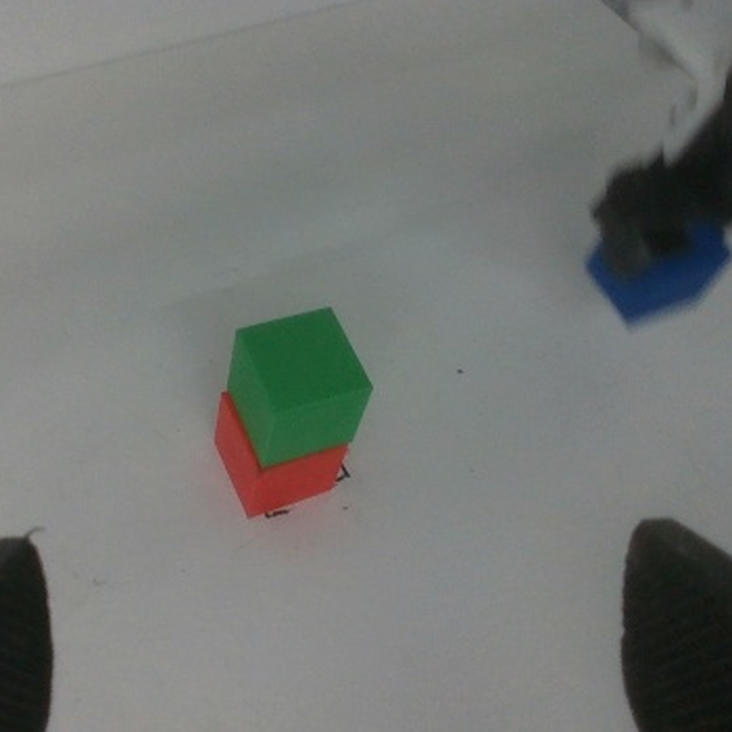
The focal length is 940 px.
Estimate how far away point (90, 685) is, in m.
0.431
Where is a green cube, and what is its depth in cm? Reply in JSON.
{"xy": [301, 386], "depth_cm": 41.5}
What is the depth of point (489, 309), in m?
0.590
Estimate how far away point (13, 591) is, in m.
0.105
